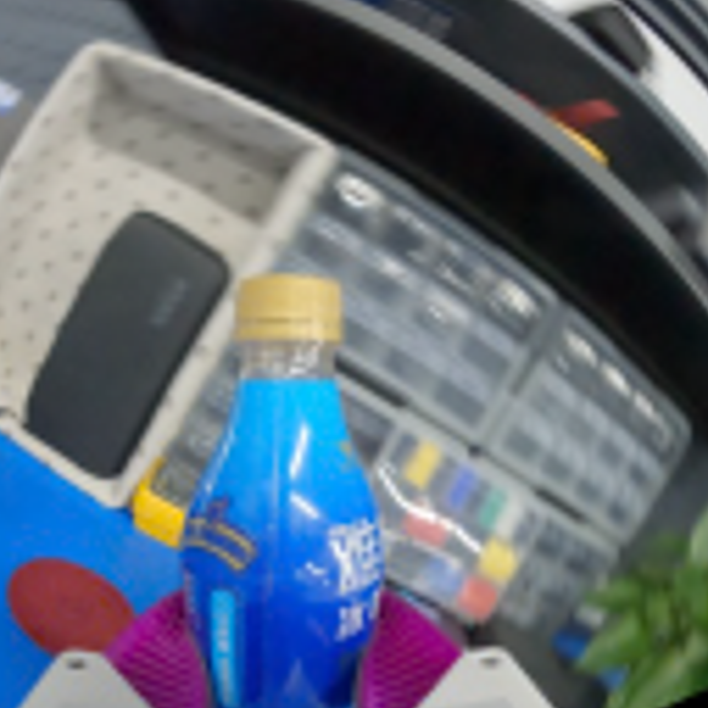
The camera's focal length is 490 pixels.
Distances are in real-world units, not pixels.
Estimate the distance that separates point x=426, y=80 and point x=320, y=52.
Approximately 11.6 cm.
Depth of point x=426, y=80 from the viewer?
The depth is 35.0 cm.
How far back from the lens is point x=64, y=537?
The depth is 28.6 cm.
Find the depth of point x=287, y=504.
That's 9.6 cm.
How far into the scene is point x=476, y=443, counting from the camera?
49.7 cm or so.
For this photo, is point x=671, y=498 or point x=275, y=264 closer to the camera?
That would be point x=275, y=264.
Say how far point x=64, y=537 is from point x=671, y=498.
It comes to 90.4 cm.
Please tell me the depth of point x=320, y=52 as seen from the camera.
Roughly 39.4 cm from the viewpoint.
